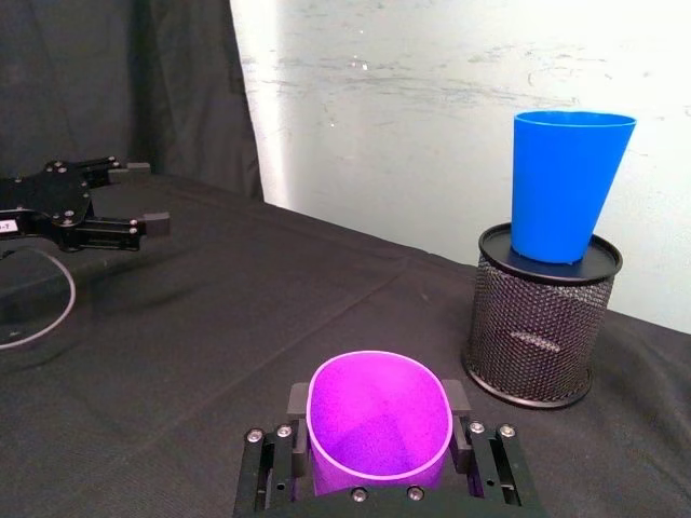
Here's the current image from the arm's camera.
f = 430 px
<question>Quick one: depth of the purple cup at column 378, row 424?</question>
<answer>17 centimetres, roughly.</answer>
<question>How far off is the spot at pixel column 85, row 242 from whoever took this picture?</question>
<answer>Roughly 31 centimetres from the viewpoint.</answer>
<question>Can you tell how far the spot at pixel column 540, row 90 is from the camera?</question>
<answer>Approximately 62 centimetres.</answer>
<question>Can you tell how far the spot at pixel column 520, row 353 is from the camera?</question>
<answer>26 centimetres.</answer>
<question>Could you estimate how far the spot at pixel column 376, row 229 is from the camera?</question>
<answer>It's 92 centimetres away.</answer>
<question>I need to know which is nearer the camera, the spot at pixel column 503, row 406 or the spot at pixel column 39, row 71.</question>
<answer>The spot at pixel column 503, row 406 sits closer.</answer>
